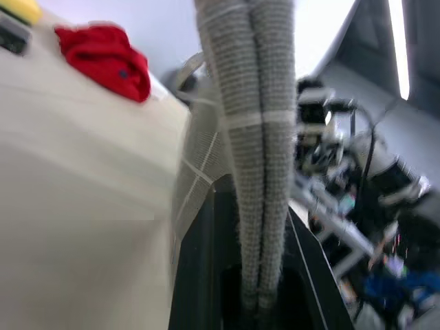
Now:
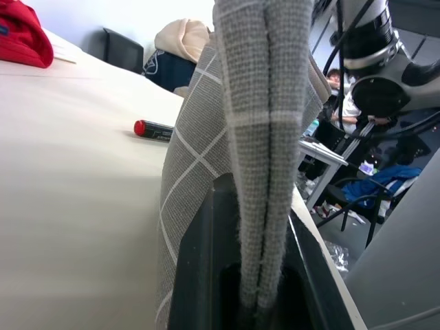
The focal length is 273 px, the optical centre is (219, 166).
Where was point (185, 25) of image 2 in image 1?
hidden
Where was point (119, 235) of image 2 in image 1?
hidden
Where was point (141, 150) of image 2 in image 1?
hidden
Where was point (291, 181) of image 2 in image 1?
on the gripper
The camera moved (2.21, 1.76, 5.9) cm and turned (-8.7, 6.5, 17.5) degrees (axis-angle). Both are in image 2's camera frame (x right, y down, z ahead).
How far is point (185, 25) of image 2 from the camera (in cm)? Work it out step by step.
Match in image 1: hidden, so can't triangulate
Estimated depth ≈ 115.2 cm
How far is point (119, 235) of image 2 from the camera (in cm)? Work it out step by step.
Match in image 1: hidden, so can't triangulate
Estimated depth ≈ 16.8 cm
